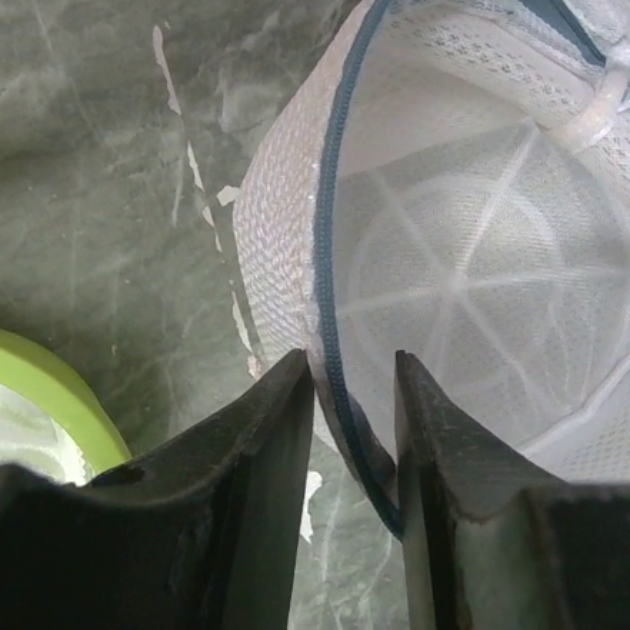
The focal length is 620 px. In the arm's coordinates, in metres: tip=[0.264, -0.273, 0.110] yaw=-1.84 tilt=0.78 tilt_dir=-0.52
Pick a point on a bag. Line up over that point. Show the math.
Bag: pixel (503, 223)
Where the gripper would land: (302, 299)
Gap right in the picture ≈ 0.075 m
Gap up in the picture ≈ 0.031 m
Picture right, in the arm's axes = (cos(yaw), sin(yaw)) = (cos(-1.84), sin(-1.84)) = (-0.266, -0.964)
Picture up, in the arm's axes = (-sin(yaw), cos(yaw)) = (0.964, -0.266)
Move = gap right · picture right + gap up · picture up = 0.075 · (-0.266, -0.964) + 0.031 · (0.964, -0.266) = (0.010, -0.081) m
New position = tip + move = (0.264, -0.273) + (0.010, -0.081) = (0.274, -0.354) m
Distance to move = √(0.010² + (-0.081)²) = 0.082 m
Lined up before moving (within 0.02 m)? 0.082 ≥ 0.02, so no
